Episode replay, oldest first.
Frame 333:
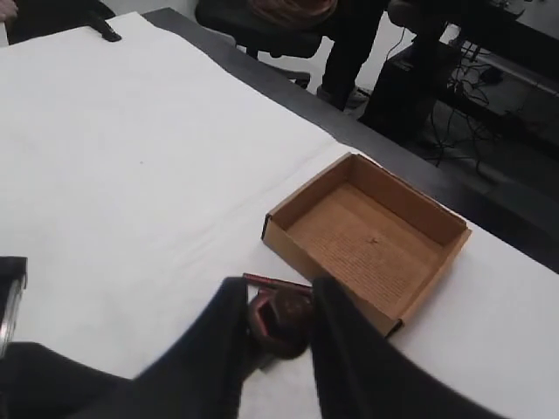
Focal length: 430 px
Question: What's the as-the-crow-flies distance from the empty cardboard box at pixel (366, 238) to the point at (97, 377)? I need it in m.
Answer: 0.333 m

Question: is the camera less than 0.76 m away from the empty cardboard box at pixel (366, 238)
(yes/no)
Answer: yes

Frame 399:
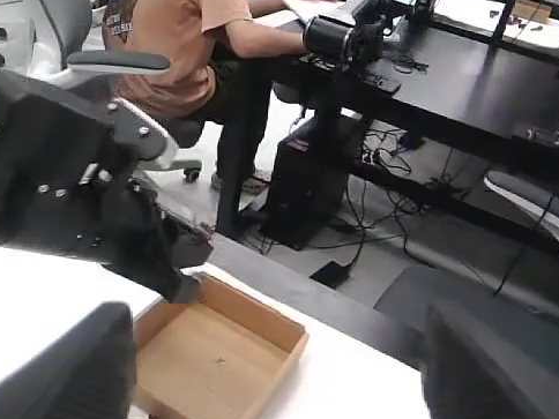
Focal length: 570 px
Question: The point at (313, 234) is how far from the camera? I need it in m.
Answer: 2.014 m

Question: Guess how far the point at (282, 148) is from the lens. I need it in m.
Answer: 1.795 m

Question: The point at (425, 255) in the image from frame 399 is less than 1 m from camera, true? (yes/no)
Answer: no

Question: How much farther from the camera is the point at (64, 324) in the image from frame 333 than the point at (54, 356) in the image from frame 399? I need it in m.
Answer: 0.242 m

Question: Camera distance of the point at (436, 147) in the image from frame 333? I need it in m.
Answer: 1.860 m

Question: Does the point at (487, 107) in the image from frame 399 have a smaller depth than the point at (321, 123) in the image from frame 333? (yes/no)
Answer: no

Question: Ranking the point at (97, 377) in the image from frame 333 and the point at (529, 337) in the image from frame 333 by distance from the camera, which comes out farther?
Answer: the point at (529, 337) in the image from frame 333

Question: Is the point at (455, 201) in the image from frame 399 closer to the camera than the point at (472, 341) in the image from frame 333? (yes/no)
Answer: no

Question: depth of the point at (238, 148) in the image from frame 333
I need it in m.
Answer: 0.521 m

